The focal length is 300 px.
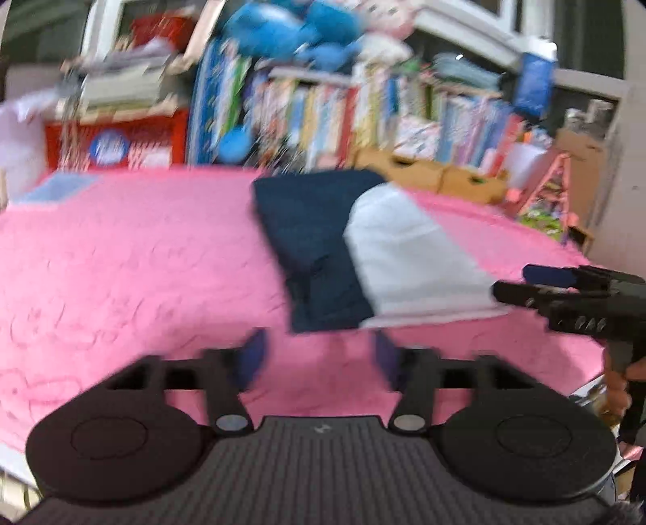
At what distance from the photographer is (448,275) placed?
0.292 meters

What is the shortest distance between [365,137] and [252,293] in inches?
22.52

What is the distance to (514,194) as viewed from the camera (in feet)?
2.158

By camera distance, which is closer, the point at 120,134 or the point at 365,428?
the point at 365,428

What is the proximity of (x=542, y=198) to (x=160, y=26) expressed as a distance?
959 mm

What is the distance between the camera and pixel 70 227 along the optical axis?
0.974 feet

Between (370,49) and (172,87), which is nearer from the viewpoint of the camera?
(172,87)

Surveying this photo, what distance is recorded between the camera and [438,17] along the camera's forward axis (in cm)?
63.1

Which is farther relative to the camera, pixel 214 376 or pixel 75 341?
pixel 75 341

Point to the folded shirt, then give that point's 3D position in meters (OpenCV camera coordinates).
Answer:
[323,250], at (0.001, -0.009, 0.254)

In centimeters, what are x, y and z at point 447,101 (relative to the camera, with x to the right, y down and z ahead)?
(32.3, -41.2, 65.4)

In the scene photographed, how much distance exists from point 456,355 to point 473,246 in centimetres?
29.7

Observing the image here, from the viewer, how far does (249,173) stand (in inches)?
23.38

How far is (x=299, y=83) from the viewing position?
1.909ft

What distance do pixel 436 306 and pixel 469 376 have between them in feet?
0.610

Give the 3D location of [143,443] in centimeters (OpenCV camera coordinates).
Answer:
(-3.7, 3.7, 4.6)

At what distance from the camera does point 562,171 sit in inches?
21.50

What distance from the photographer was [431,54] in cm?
71.1
